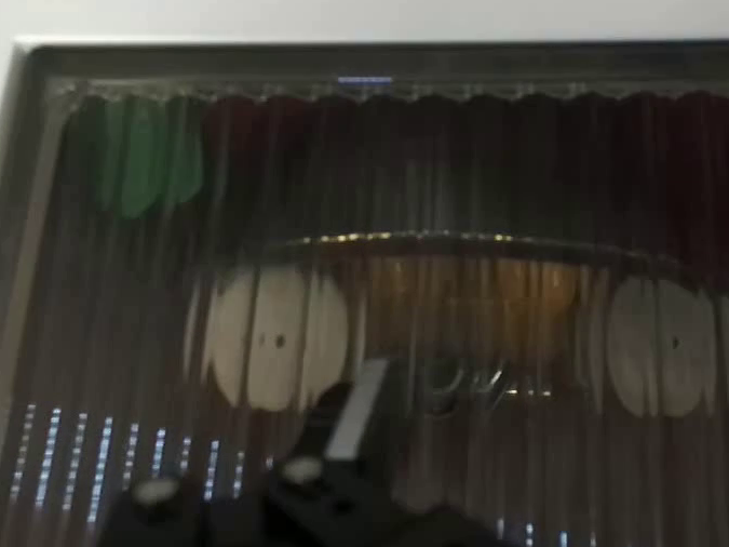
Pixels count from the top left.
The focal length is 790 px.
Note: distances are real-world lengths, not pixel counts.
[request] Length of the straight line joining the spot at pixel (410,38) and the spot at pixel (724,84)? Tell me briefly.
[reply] Approximately 71 mm.
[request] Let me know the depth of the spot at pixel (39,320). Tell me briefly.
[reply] Approximately 194 mm.
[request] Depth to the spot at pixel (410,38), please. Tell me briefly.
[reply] About 185 mm.
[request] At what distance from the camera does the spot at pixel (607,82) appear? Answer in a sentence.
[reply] I'd estimate 174 mm.
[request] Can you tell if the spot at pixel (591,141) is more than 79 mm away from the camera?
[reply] Yes.
